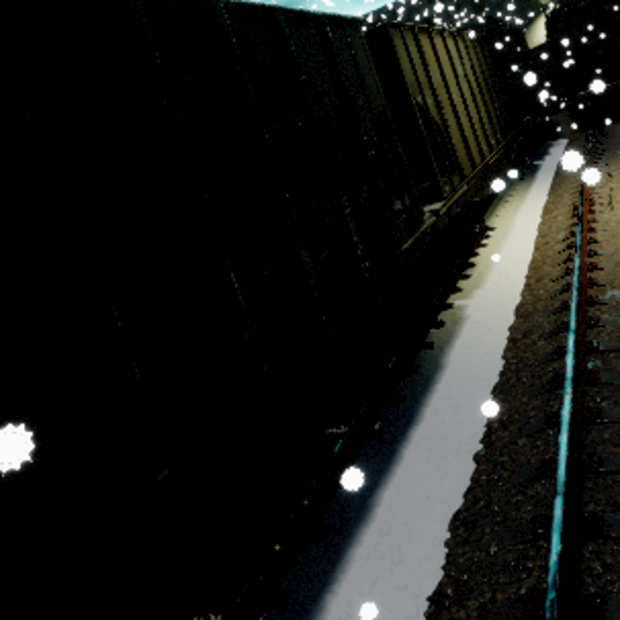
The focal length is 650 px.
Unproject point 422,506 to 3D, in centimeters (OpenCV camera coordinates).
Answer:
(89, 147, 557)

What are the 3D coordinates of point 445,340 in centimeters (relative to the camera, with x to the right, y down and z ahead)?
(174, 31, 862)

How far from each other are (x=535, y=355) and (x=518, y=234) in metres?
6.07

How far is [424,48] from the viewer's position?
36.4 feet

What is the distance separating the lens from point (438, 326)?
913 cm

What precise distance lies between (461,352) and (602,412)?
8.25 ft

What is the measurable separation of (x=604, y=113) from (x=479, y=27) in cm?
1115

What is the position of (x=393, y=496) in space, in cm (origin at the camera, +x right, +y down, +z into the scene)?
(69, 143, 573)

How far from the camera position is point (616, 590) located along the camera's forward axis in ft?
13.4

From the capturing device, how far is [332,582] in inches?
197

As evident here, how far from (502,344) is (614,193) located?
7.04 m

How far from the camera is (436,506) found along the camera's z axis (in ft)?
18.3

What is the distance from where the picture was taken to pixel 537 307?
28.9ft

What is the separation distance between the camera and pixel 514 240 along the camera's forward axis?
12.5 metres

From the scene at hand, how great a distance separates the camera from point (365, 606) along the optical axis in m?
4.01

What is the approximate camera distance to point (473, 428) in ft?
21.3

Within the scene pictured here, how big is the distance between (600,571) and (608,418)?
5.60 feet
